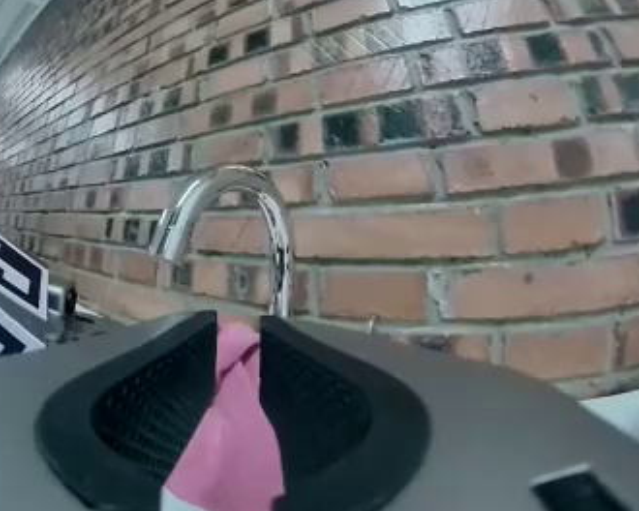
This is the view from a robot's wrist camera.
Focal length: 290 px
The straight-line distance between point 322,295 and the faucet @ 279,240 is 10.3 centimeters.
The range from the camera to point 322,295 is 34.0 centimeters.
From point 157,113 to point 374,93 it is 38.2 centimeters.
